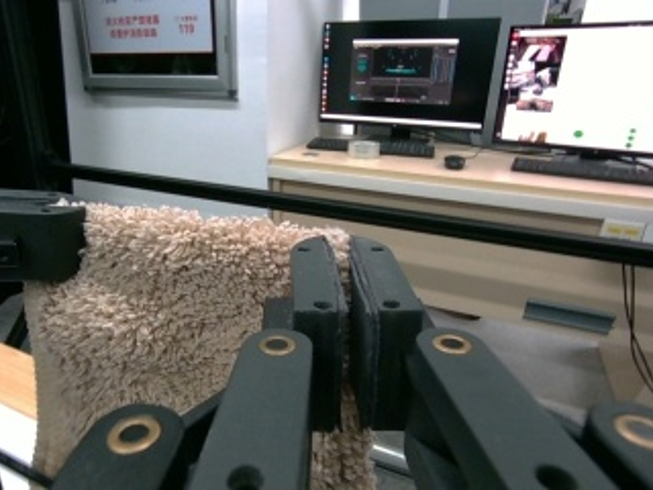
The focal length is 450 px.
Query: what's the real distance the desk seen at 517,184 to the black bar seen at 437,219
Options: 0.4 meters | 0.7 meters
Result: 0.4 meters
Query: What's the depth to the black bar seen at 437,219?
Options: 1.0 meters | 2.1 meters | 4.4 meters | 0.5 meters
Result: 1.0 meters
Query: Compute the depth of the desk seen at 517,184 in camera coordinates.
Options: 0.2 meters | 0.7 meters | 1.2 meters | 0.4 meters
Result: 1.2 meters
